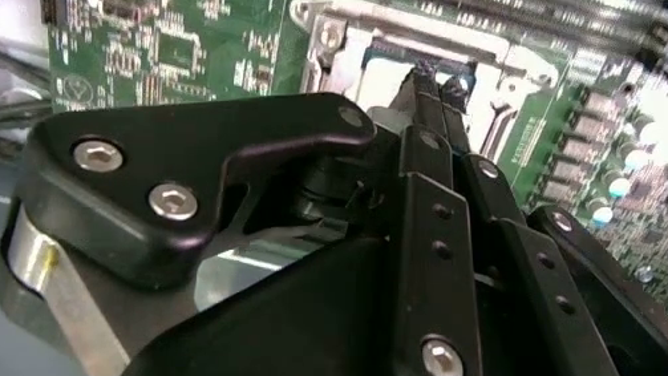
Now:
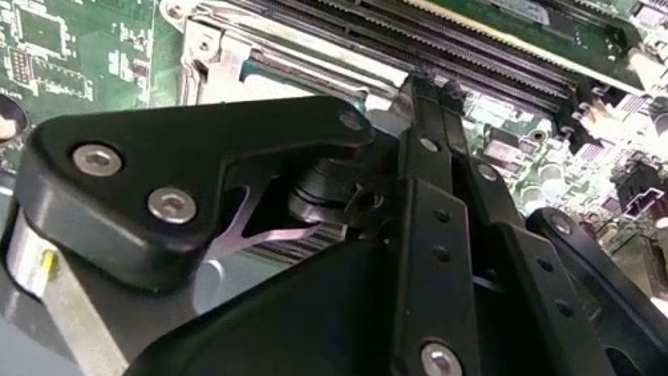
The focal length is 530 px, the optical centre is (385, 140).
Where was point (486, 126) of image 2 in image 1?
[581, 86]
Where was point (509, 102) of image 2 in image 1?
[601, 55]
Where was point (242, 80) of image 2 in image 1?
[363, 66]
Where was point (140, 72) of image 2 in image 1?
[263, 78]
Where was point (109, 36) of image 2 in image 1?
[238, 46]
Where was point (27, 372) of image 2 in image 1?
out of view
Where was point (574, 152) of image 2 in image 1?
out of view
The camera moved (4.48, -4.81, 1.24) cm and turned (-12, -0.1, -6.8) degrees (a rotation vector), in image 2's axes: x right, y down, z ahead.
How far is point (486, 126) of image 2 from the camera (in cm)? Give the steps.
Same point in image 1: (581, 86)
Lens distortion: small
Corrected for the turn = (581, 86) rotated by (12, 0.1, 6.8) degrees = (602, -5)
Shift in y = -5 - 126 = -131 px
Pixels from centre = -5 - 140 = -145 px
Depth = (focal length · move down - pixels from centre · move ahead) / shift = (530 · (-4.81) - (-145) · 1.24) / (-131) = (-2549.3 - (-179.8)) / (-131) = -2369.5 / (-131) = 18.1 cm
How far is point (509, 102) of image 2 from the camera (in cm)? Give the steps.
Same point in image 1: (601, 55)
Lens distortion: small
Corrected for the turn = (601, 55) rotated by (12, 0.1, 6.8) degrees = (629, -36)
Shift in y = -36 - 102 = -138 px
Pixels from centre = -36 - 140 = -176 px
Depth = (focal length · move down - pixels from centre · move ahead) / shift = (530 · (-4.81) - (-176) · 1.24) / (-138) = (-2549.3 - (-218.24)) / (-138) = -2331.06 / (-138) = 16.9 cm
